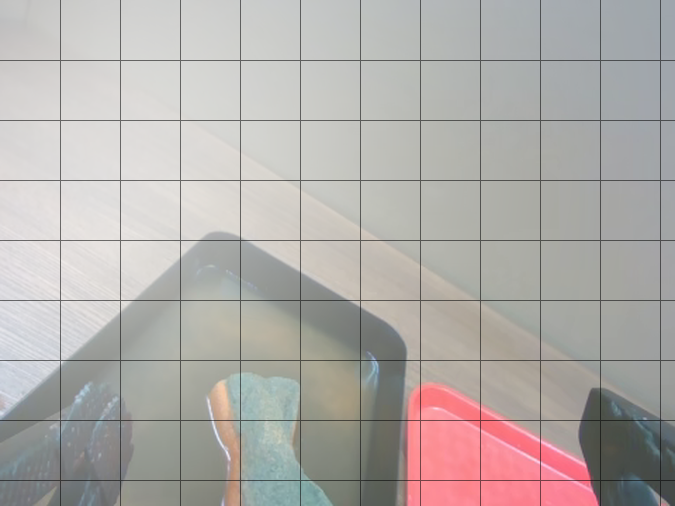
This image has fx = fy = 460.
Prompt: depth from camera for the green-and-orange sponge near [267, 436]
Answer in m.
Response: 0.251 m.

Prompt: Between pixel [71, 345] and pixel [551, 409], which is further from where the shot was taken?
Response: Pixel [551, 409].

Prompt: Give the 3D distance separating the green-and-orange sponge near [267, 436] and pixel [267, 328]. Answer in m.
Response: 0.120 m.

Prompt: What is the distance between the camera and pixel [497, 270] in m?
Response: 0.612 m.

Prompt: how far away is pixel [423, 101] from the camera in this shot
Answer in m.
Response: 0.546 m.

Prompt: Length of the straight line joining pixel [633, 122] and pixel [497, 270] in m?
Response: 0.237 m.

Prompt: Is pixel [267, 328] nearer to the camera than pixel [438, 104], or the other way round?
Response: Pixel [267, 328].

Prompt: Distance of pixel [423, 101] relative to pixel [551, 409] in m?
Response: 0.384 m.

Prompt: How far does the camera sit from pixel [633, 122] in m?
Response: 0.505 m.

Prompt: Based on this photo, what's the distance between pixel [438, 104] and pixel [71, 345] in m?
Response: 0.452 m.

